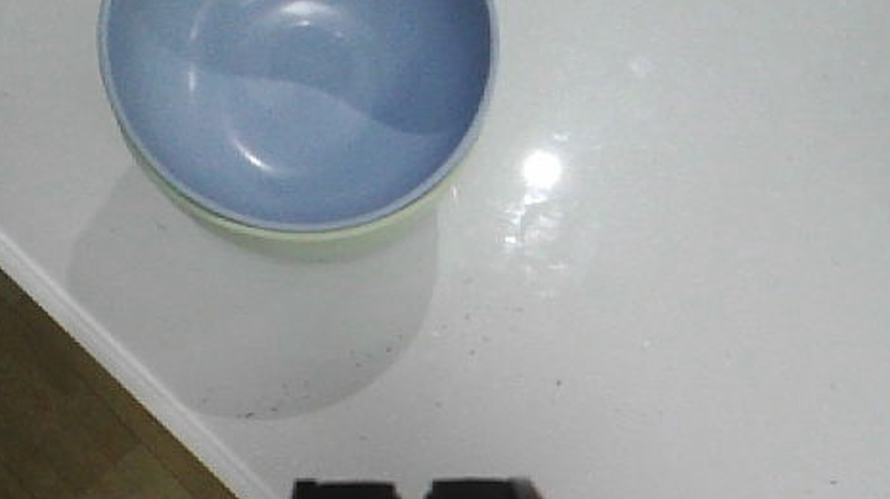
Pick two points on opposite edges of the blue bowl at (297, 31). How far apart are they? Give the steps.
True span ≈ 13.3 cm
Edges: (100, 46), (492, 46)
Apparent span = 492 − 100 = 392 px
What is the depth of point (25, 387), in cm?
110.9
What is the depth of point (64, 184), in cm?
37.8
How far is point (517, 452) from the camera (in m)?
0.344
